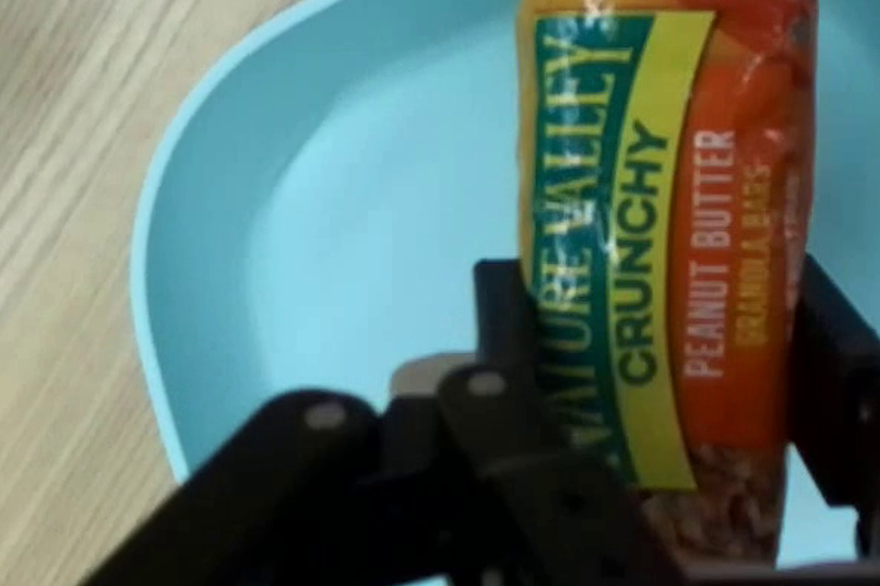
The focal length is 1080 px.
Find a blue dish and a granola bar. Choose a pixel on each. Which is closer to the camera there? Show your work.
Blue dish: pixel (365, 178), depth ≈ 25.3 cm
Granola bar: pixel (662, 163), depth ≈ 13.8 cm
Comparison: 13.8 < 25.3
Answer: granola bar
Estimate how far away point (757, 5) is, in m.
0.135
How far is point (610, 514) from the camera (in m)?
0.093
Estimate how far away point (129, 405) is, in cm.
27.4
